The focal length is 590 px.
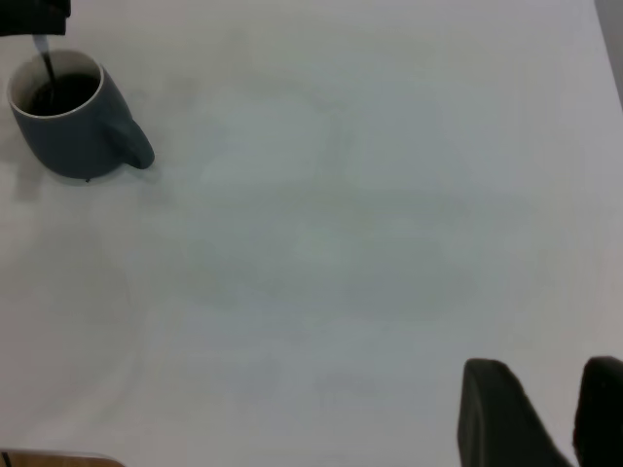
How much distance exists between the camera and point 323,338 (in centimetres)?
49.2

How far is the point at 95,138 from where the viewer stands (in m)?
0.521

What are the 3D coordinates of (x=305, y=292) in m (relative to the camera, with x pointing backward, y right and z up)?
(-0.512, -0.001, -0.047)

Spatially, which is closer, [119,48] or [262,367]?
[262,367]

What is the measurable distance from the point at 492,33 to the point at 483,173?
19.5 cm

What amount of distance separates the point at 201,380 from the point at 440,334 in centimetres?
20.0

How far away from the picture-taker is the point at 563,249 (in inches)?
21.27

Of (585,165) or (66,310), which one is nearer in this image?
(66,310)

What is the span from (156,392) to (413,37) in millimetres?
464

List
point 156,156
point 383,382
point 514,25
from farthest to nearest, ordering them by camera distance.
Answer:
point 514,25 > point 156,156 > point 383,382

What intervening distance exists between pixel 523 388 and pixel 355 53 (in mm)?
387

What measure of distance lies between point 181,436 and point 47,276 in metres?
0.185

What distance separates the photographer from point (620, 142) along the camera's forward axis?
0.602 metres

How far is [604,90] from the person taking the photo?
635 millimetres

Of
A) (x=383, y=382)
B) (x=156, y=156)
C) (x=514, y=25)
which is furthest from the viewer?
(x=514, y=25)

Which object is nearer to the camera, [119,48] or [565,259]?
[565,259]

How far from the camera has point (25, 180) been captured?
562mm

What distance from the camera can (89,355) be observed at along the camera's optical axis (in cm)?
48.0

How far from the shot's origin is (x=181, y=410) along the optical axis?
461mm

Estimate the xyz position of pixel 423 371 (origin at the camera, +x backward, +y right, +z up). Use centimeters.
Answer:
(-48.1, 9.5, -10.8)

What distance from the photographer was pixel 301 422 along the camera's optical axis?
0.458 m

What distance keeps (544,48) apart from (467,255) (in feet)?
0.938

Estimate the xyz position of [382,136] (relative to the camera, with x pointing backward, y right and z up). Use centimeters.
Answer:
(-59.8, 7.7, 10.3)
